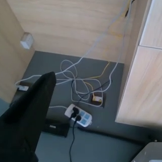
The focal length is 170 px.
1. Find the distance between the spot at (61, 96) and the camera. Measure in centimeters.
around 112.9 cm
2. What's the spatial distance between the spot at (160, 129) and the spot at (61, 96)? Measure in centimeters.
around 64.7 cm
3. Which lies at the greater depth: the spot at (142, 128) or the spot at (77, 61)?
the spot at (77, 61)
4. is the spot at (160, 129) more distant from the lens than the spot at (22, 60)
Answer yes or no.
no
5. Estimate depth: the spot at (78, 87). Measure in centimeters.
around 113.9 cm
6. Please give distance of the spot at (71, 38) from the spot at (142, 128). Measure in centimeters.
around 71.6 cm
